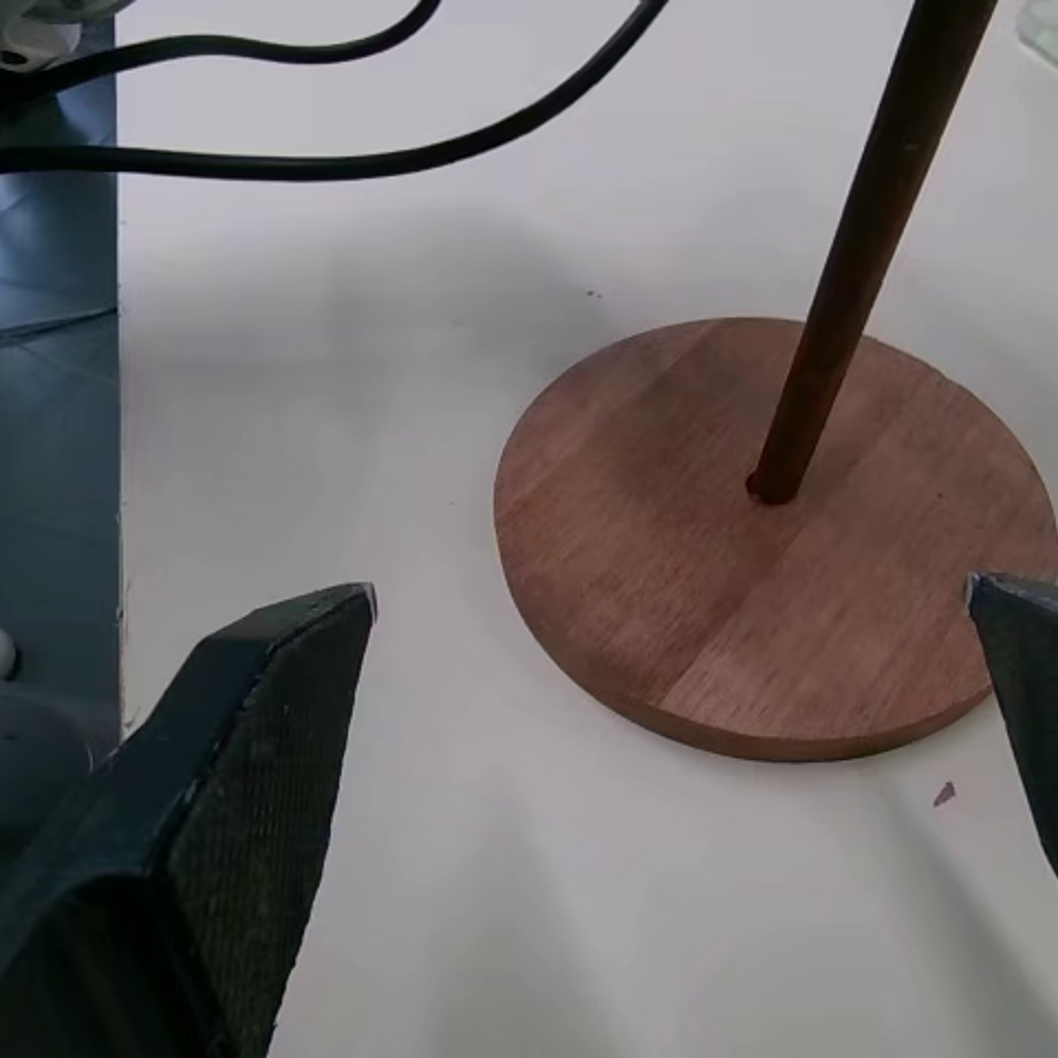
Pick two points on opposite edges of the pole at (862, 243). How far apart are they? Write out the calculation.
Real size ≈ 1.1 cm
Edges: (835, 233), (891, 255)
Size in the image = √((891 - 835)² + (255 - 233)²) = 60 px
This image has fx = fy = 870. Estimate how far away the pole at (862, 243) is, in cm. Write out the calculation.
Distance = focal length × real size / size in the image = 870 × 1.1 / 60 = 16.0 cm
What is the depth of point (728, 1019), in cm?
15.3
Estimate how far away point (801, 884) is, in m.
0.167
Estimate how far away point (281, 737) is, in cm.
7.4
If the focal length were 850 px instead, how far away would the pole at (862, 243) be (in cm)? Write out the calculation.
Distance = focal length × real size / size in the image = 850 × 1.1 / 60 = 15.6 cm
